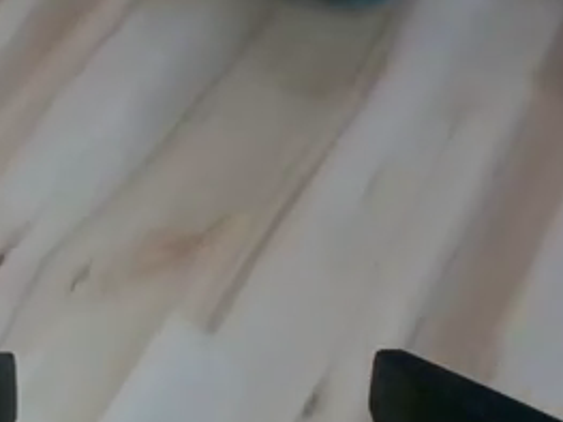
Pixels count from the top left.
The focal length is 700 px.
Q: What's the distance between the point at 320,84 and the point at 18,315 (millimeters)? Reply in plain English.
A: The actual distance between the point at 320,84 and the point at 18,315 is close to 201 mm.
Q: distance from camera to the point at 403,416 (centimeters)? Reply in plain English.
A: The point at 403,416 lies at roughly 10.0 cm from the camera.
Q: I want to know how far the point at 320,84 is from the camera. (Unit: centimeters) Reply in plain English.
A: The point at 320,84 has a depth from the camera of 38.9 cm.
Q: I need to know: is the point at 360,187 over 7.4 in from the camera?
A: yes
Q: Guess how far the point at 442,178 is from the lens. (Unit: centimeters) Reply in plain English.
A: Looking through the camera, the point at 442,178 is about 37.8 cm away.
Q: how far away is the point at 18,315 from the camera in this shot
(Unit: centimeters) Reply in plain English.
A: From the viewpoint of this photo, the point at 18,315 is 29.3 cm away.
